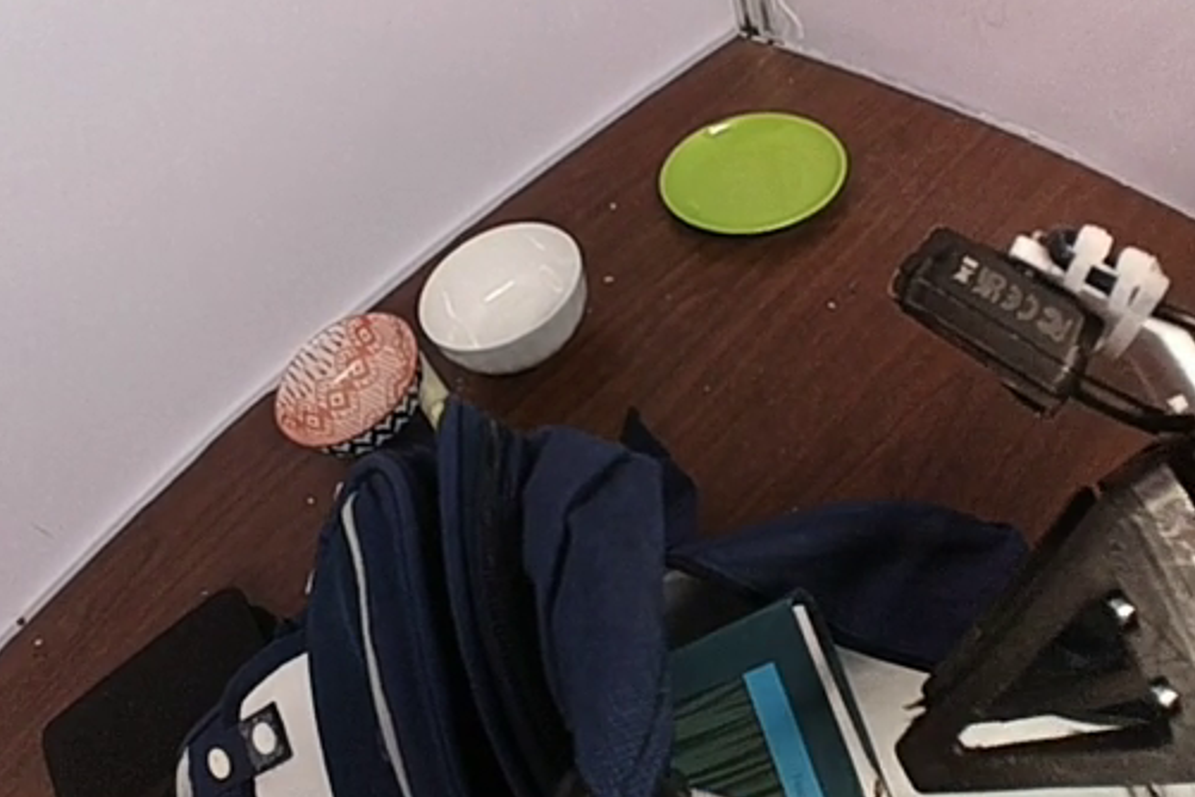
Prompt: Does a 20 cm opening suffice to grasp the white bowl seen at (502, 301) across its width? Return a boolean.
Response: true

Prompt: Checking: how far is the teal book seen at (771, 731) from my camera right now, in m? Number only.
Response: 0.229

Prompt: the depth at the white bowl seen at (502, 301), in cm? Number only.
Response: 58.0

